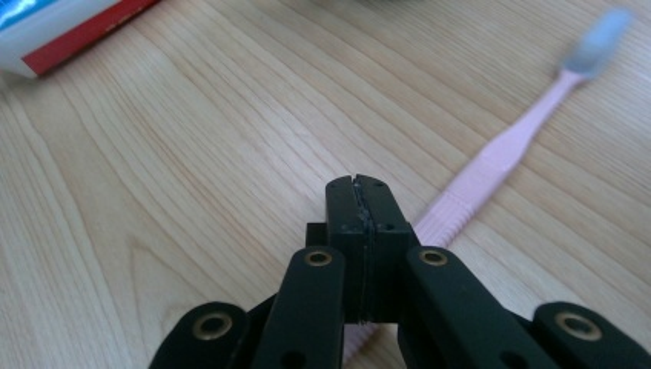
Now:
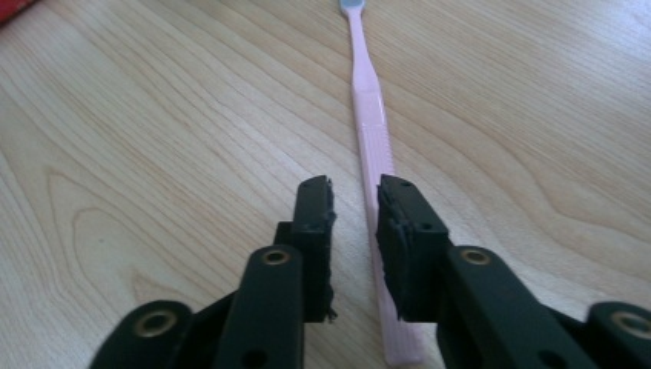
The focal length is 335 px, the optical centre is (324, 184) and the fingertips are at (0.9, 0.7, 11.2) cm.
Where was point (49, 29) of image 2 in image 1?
[138, 57]
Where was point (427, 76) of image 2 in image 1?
[635, 165]
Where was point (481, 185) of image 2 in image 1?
out of view
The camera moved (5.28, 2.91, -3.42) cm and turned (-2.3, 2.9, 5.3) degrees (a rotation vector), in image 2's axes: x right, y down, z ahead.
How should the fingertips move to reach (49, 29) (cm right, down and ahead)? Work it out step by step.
Match in image 1: (138, 57)
Lens distortion: small
With the camera's turn undone = (138, 57) rotated by (2.3, -2.9, -5.3) degrees = (100, 57)
Shift in x = 100 - 49 = 51 px
Pixels from centre = 100 - 324 = -224 px
Depth = (focal length × move right - pixels from centre × move ahead) / shift = (335 × 5.28 - (-224) × (-3.42)) / 51 = (1768.8 - 766.08) / 51 = 1002.72 / 51 = 19.7 cm
Right of the camera = (x - centre x) × depth / focal length = (49 - 324) × 19.7 / 335 = -16.2 cm
Down from the camera = (y - centre y) × depth / focal length = (29 - 184) × 19.7 / 335 = -9.1 cm
Offset = (right, down, depth) - fingertips = (-16.2, -9.1, 19.7) - (0.9, 0.7, 11.2) = (-17.1, -9.8, 8.5) cm
Is that point where the fingertips would close? no
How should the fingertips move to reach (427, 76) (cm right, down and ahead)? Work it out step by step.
Match in image 1: (635, 165)
Lens distortion: small
With the camera's turn undone = (635, 165) rotated by (2.3, -2.9, -5.3) degrees = (603, 126)
Shift in x = 603 - 427 = 176 px
Pixels from centre = 603 - 324 = 279 px
Depth = (focal length × move right - pixels from centre × move ahead) / shift = (335 × 5.28 - 279 × (-3.42)) / 176 = (1768.8 - (-954.18)) / 176 = 2722.98 / 176 = 15.5 cm
Right of the camera = (x - centre x) × depth / focal length = (427 - 324) × 15.5 / 335 = 4.8 cm
Down from the camera = (y - centre y) × depth / focal length = (76 - 184) × 15.5 / 335 = -5.0 cm
Offset = (right, down, depth) - fingertips = (4.8, -5.0, 15.5) - (0.9, 0.7, 11.2) = (3.9, -5.7, 4.3) cm
Is that point where the fingertips would close? no
